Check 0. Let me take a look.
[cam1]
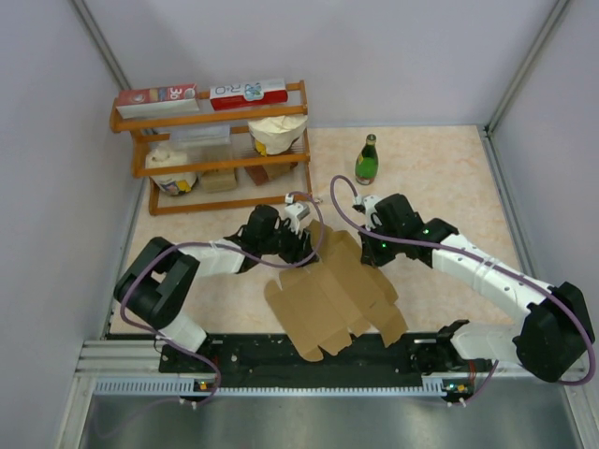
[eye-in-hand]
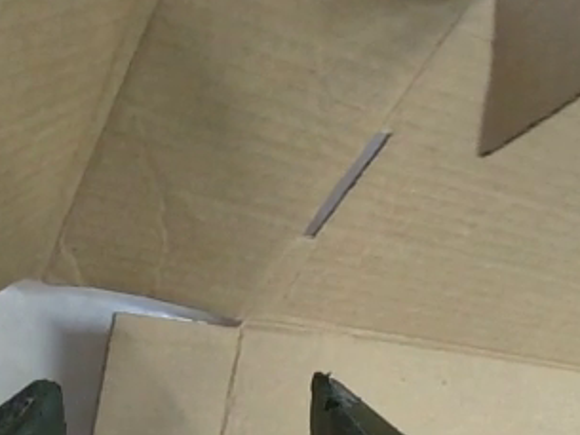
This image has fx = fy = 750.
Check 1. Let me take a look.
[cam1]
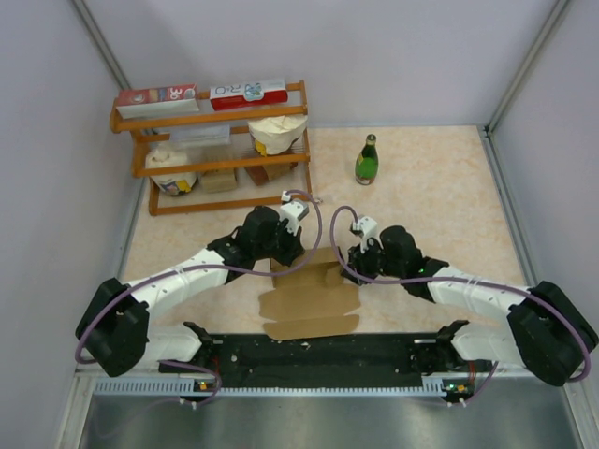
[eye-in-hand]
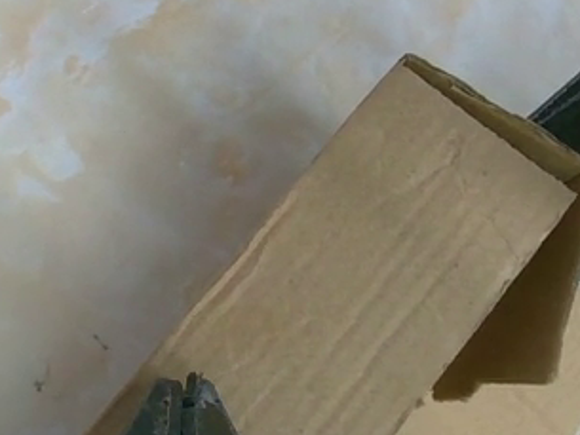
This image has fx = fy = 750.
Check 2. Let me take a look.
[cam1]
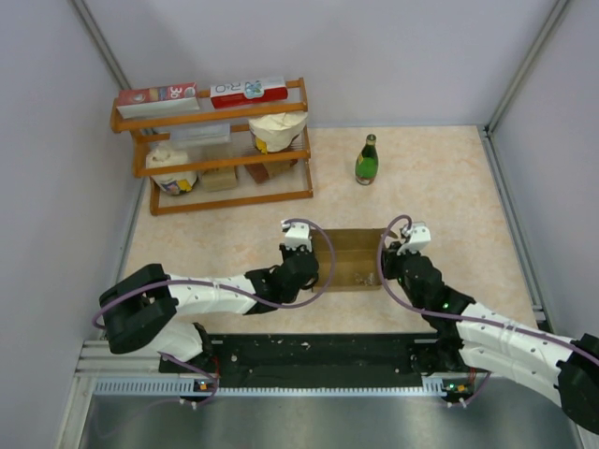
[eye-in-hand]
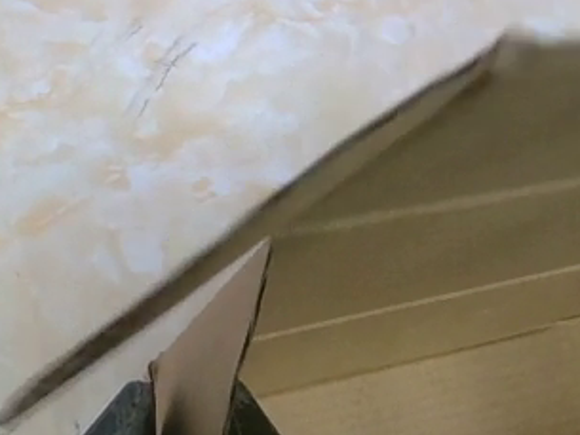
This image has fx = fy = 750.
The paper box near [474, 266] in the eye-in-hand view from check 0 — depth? 19.5 centimeters.
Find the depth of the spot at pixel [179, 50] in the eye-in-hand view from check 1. 25.3 centimeters.
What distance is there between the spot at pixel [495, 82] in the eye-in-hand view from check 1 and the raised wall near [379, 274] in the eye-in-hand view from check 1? 15.7 centimeters.
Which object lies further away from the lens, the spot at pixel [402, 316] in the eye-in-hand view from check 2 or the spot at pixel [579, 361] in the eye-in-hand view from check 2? The spot at pixel [579, 361] in the eye-in-hand view from check 2.
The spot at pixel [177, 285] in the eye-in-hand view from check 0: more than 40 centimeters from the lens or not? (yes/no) No.
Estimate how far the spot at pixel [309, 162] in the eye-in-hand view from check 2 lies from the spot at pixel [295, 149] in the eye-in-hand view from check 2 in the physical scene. 0.7 centimeters.
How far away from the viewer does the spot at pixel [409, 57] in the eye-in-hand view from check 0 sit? 14.4 centimeters.
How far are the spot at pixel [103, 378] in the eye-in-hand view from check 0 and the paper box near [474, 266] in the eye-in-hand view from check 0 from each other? 9.7 centimeters.
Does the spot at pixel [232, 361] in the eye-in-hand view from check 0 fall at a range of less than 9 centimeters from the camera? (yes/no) No.
